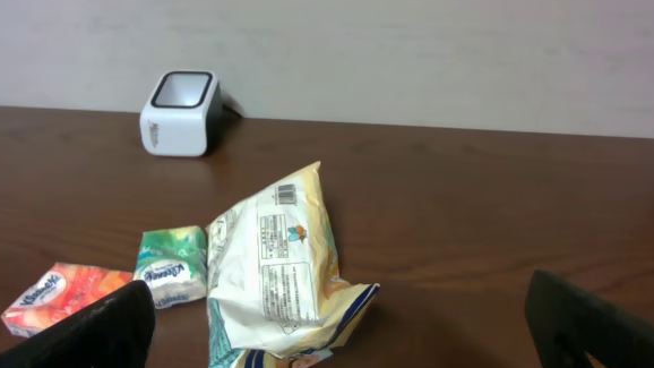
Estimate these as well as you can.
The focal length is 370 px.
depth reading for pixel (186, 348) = 26.6 centimetres
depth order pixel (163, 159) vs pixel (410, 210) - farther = pixel (163, 159)
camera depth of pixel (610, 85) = 53.6 centimetres
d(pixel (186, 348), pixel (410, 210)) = 25.5 centimetres
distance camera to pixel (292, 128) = 58.5 centimetres
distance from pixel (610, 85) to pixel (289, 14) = 48.9 centimetres
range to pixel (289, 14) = 52.6 centimetres
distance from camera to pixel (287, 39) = 54.4 centimetres
